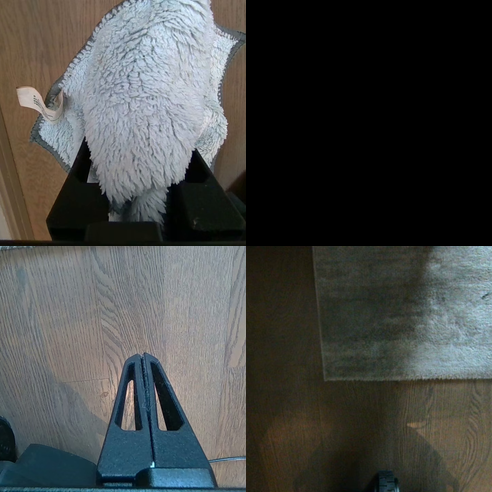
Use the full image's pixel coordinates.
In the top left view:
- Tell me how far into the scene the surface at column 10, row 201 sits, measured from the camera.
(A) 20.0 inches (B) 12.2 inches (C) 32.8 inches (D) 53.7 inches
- (A) 20.0 inches
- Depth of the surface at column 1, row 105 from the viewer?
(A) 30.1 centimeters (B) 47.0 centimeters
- (B) 47.0 centimeters
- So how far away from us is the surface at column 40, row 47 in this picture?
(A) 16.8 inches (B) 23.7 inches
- (A) 16.8 inches
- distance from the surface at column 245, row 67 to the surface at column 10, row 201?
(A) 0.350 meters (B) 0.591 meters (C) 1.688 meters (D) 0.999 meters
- (B) 0.591 meters
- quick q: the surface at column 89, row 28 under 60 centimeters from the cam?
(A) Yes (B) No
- (A) Yes
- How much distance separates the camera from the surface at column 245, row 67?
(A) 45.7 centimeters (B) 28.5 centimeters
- (A) 45.7 centimeters
